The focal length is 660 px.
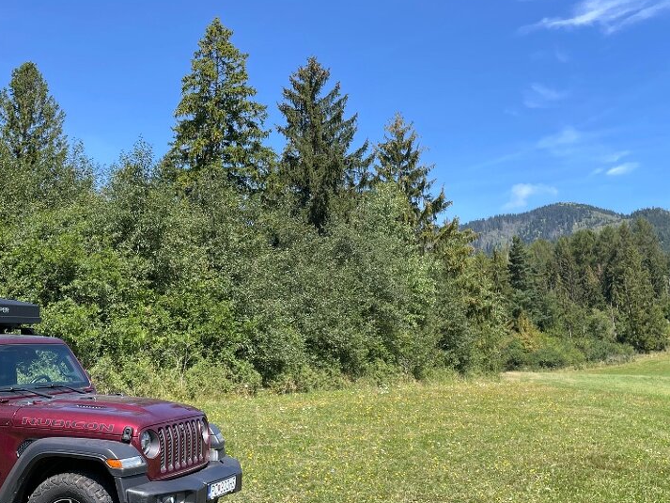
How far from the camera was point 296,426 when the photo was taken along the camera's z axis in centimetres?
1385

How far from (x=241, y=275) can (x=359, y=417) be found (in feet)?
31.7

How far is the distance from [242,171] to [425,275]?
34.4 ft

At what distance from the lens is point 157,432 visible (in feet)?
19.0

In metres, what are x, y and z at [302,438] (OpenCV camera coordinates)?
(-0.63, 3.45, 12.41)

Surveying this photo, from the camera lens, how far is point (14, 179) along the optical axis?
23307 mm

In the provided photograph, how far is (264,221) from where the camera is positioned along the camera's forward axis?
2739 centimetres

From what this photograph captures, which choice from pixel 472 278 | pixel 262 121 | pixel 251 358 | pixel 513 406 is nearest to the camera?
pixel 513 406

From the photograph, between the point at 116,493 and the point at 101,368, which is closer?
the point at 116,493

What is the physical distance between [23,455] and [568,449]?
8882 millimetres

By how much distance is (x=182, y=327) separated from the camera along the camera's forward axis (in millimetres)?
21217

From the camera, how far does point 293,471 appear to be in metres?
9.78

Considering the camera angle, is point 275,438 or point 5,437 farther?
point 275,438

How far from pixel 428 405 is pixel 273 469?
8260 millimetres

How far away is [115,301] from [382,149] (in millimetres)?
25672

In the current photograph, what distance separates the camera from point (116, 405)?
615 cm

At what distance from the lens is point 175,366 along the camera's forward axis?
2001cm

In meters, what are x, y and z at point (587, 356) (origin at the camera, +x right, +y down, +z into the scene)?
(30.17, 12.50, 82.08)

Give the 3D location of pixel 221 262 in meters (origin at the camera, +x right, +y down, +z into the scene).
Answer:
(-4.08, 0.39, 23.40)

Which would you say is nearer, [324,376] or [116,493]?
[116,493]

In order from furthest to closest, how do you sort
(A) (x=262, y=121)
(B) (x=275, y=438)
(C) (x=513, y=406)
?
(A) (x=262, y=121), (C) (x=513, y=406), (B) (x=275, y=438)

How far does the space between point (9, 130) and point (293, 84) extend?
16.2m

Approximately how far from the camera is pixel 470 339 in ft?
121
